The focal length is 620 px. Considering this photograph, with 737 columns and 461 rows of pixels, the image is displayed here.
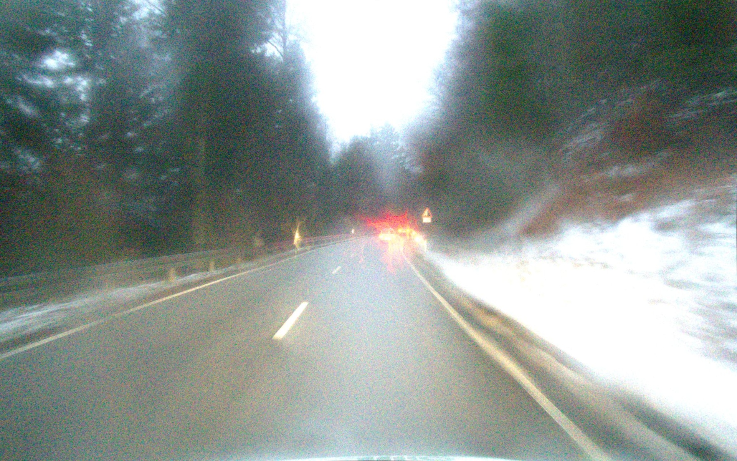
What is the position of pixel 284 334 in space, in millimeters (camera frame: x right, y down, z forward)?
(-1284, 1461, 8839)

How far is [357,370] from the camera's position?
6805 millimetres

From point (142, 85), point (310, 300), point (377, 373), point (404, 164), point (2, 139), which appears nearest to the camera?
point (377, 373)

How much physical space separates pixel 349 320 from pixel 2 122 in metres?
31.4

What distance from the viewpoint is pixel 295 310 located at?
10.7 metres

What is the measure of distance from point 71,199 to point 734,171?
18.3 metres

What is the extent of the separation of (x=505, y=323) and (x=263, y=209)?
120ft

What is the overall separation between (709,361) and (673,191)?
657cm

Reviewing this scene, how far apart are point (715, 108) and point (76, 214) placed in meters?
18.1

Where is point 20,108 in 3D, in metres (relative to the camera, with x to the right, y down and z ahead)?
(-20.81, -6.65, 36.45)

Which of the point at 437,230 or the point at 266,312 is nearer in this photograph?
the point at 266,312

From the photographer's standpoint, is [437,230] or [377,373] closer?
[377,373]

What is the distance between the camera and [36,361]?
23.5 feet

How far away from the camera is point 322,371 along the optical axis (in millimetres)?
6744

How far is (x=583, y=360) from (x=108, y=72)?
844 inches

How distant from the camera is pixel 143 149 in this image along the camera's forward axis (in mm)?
25769

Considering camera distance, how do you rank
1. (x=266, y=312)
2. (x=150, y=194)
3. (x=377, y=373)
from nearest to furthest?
(x=377, y=373)
(x=266, y=312)
(x=150, y=194)

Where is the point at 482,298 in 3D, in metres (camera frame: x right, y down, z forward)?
(2.23, 1.42, 12.80)

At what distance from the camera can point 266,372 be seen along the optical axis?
6575 mm

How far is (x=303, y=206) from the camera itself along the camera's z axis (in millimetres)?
62396

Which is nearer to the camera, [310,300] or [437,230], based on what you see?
[310,300]

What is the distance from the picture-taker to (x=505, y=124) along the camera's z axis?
2635 cm

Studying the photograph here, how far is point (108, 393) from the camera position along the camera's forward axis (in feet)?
18.8
